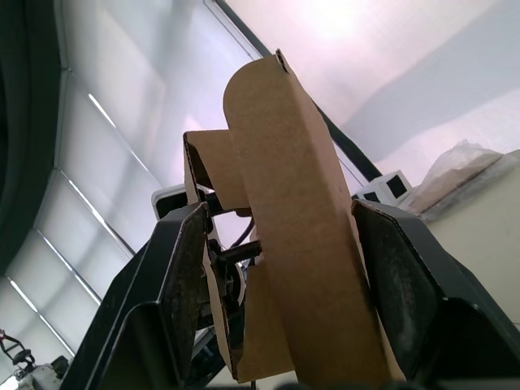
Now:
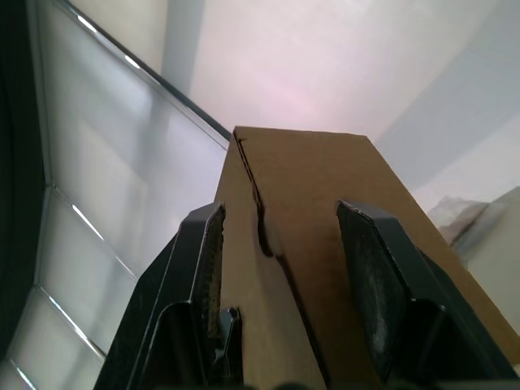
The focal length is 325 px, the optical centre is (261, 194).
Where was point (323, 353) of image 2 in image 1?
on the gripper
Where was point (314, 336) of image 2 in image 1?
on the gripper
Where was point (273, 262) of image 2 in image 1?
moved
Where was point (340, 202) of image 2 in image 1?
on the gripper
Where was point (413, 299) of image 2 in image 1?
on the gripper
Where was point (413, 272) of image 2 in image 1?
on the gripper
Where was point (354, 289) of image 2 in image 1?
on the gripper
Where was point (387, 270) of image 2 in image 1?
on the gripper
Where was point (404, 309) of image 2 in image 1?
on the gripper
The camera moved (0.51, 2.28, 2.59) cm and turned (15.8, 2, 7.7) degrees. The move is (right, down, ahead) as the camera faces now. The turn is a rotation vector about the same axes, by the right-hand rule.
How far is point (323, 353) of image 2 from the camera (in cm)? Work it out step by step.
Match in image 1: it moves with the camera, so can't triangulate
Depth ~ 7.6 cm
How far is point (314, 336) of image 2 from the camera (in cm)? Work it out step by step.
Match in image 1: it moves with the camera, so can't triangulate
Depth ~ 7.8 cm
